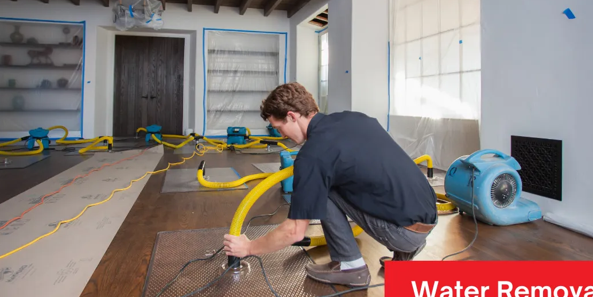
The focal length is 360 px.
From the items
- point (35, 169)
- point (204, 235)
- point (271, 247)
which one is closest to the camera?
point (271, 247)

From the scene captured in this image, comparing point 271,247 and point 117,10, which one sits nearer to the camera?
point 271,247

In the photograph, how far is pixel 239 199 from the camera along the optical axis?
2785mm

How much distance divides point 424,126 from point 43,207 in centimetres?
385

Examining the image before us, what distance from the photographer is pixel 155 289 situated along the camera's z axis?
4.57 feet

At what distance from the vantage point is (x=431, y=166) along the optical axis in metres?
3.42

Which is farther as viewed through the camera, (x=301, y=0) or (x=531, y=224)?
(x=301, y=0)

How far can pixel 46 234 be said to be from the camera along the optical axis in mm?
1946

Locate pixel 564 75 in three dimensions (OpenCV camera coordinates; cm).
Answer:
(160, -44, 220)

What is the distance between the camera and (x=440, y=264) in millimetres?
1393

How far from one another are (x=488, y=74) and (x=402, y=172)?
6.28 feet

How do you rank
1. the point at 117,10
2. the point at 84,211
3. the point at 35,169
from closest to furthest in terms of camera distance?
the point at 84,211 < the point at 35,169 < the point at 117,10

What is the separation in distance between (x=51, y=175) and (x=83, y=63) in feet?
15.1

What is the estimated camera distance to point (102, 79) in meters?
7.73

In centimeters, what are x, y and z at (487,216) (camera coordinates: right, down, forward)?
(114, 41, 218)

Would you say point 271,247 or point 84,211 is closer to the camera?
point 271,247

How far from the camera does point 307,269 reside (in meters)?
1.54

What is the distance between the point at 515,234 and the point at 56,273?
7.71 ft

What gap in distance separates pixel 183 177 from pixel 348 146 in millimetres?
2735

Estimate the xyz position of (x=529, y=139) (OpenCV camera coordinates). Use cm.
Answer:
(155, -6, 244)

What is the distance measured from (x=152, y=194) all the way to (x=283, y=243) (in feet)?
6.65

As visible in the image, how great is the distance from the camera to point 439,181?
3.43 meters

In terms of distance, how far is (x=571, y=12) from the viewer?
213 centimetres
